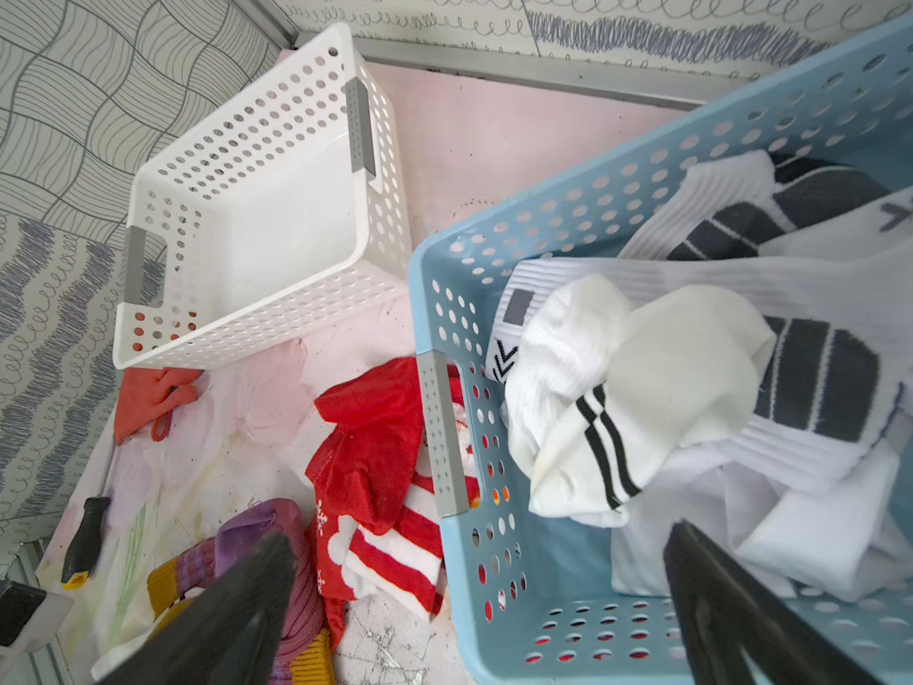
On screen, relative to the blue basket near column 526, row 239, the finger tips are lower.
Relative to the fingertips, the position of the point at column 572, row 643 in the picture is lower.
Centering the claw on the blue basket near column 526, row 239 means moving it 31 millimeters right and 24 millimeters up.
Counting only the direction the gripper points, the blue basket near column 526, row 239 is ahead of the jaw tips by 179 millimeters.
